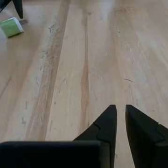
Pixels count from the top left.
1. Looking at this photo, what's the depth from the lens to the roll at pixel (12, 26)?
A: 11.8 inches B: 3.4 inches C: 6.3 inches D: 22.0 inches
A
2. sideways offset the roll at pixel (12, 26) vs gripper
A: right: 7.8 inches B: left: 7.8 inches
B
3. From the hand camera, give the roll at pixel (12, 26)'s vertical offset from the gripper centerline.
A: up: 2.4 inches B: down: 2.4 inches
A
